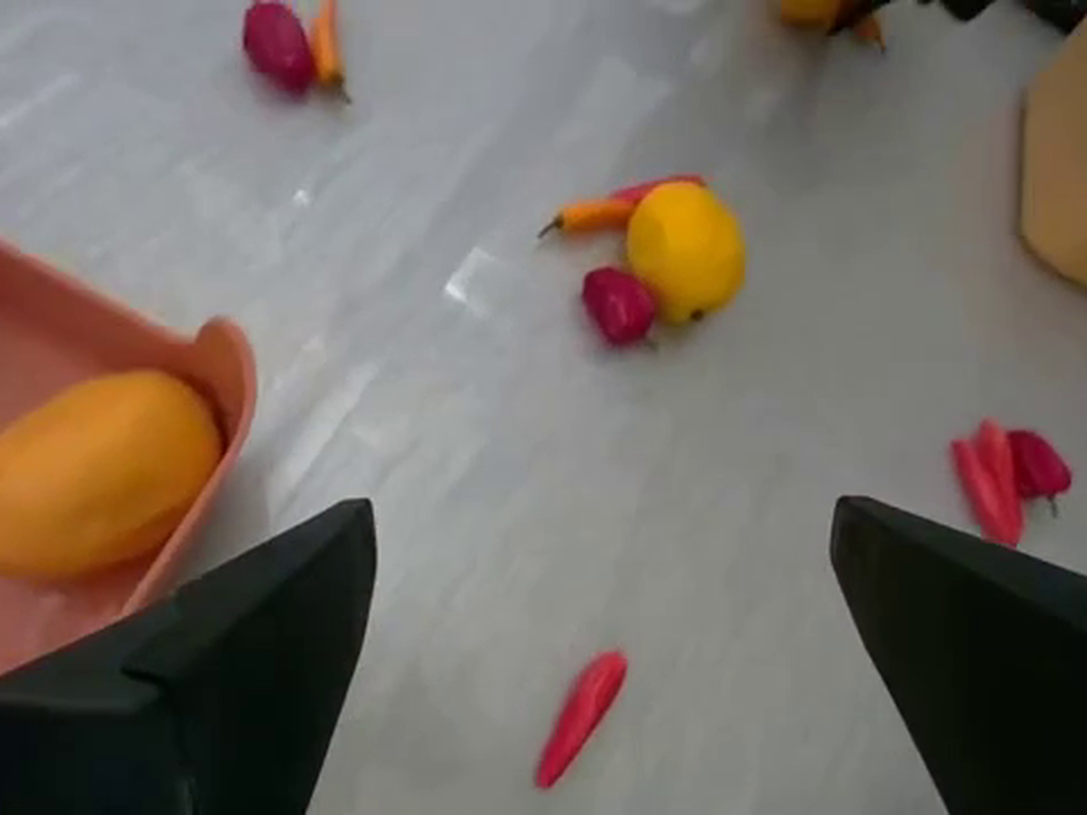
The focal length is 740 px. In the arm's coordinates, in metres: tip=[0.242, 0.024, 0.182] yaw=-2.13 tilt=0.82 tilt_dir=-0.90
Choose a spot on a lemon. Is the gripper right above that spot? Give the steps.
Lemon: pixel (687, 241)
Where the gripper would land: (395, 658)
Offset right in the picture ≈ 0.108 m
Offset up in the picture ≈ 0.176 m
Picture right, in the arm's axes = (cos(yaw), sin(yaw)) = (cos(-2.13), sin(-2.13)) = (-0.531, -0.848)
Picture up, in the arm's axes = (-sin(yaw), cos(yaw)) = (0.848, -0.531)
Move = offset right × picture right + offset up × picture up = 0.108 × (-0.531, -0.848) + 0.176 × (0.848, -0.531) = (0.092, -0.185) m
New position = tip + move = (0.242, 0.024) + (0.092, -0.185) = (0.334, -0.161) m
Length of the move = √(0.092² + (-0.185)²) = 0.207 m
Lined up (within 0.02 m)? 0.207 ≥ 0.02, so no
